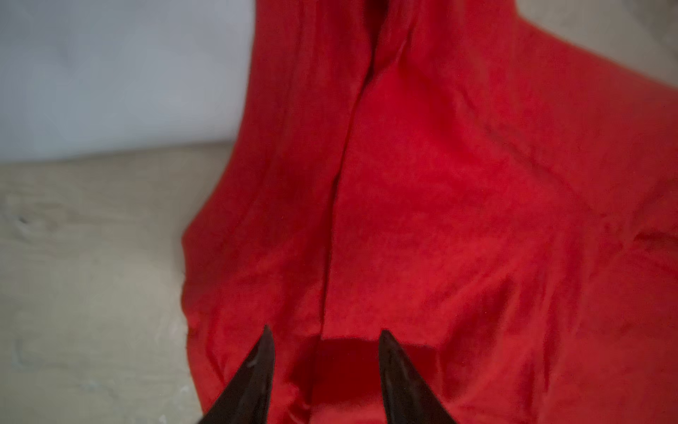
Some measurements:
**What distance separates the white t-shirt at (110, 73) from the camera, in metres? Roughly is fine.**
0.10 m

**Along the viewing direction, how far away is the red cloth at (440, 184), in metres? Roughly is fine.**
0.14 m

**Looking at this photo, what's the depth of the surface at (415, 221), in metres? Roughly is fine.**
0.14 m

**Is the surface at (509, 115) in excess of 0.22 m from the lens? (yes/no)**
no

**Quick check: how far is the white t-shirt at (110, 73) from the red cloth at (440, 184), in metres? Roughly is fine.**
0.16 m

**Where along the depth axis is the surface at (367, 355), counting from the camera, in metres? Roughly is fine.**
0.14 m

